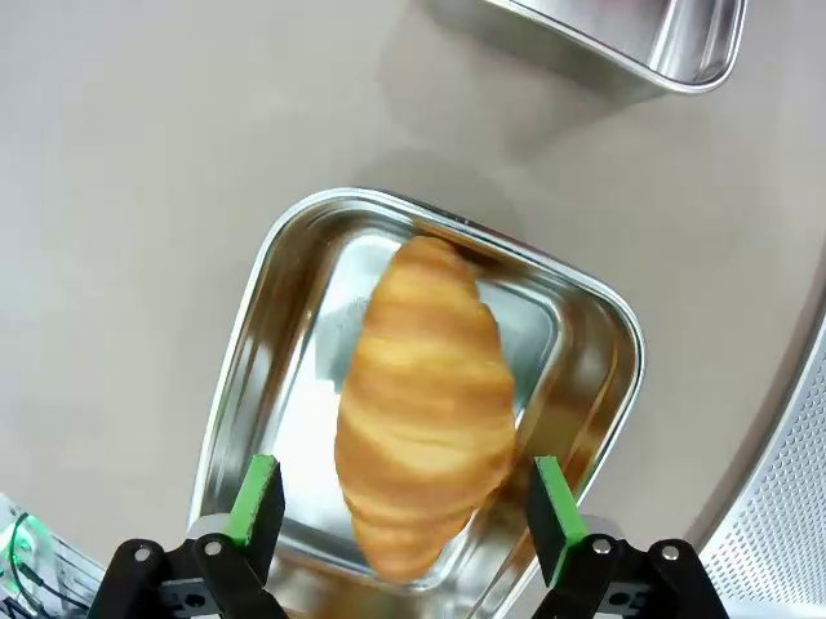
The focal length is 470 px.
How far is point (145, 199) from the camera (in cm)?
18.5
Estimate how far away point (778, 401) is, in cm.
19.8
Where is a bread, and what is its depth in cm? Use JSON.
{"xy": [426, 418], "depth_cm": 15.0}
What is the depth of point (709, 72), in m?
0.123
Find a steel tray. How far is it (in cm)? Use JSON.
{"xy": [572, 338], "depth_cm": 18.3}
